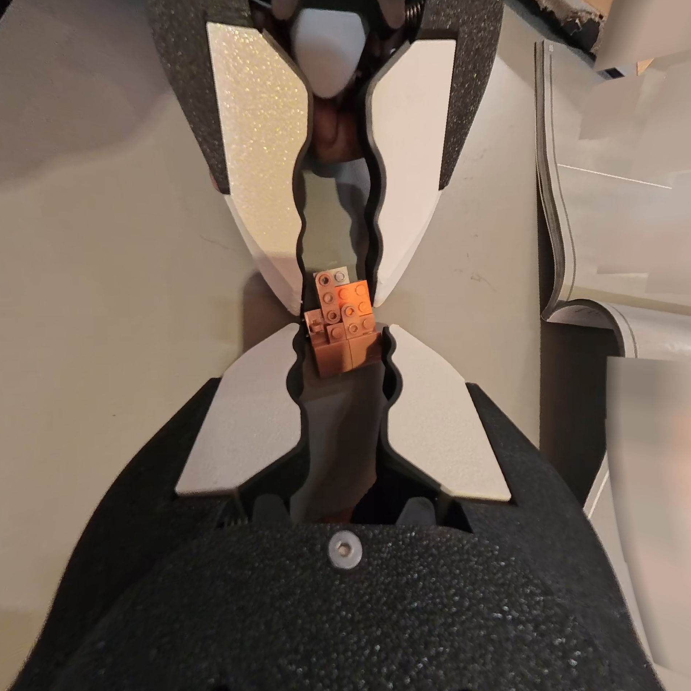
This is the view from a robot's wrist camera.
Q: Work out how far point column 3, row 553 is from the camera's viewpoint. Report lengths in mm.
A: About 117 millimeters
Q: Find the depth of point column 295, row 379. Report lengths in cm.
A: About 10.0 centimeters
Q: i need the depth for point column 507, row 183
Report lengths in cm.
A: About 17.8 centimeters
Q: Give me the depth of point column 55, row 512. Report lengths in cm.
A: About 12.2 centimeters
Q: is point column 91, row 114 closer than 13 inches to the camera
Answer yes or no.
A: Yes
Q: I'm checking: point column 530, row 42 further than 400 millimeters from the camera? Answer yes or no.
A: No
